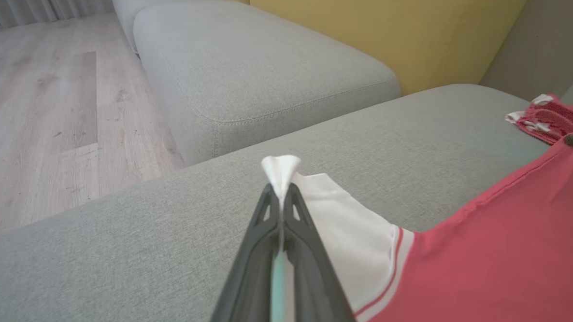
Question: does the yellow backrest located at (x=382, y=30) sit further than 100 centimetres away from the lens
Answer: No

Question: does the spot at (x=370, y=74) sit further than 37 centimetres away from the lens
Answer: Yes

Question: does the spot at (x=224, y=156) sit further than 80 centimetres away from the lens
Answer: No

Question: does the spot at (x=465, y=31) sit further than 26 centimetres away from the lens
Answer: Yes

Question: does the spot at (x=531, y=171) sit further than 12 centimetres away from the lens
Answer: Yes

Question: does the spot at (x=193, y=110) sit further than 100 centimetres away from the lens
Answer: No

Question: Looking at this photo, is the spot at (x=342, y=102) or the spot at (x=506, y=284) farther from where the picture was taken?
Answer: The spot at (x=342, y=102)

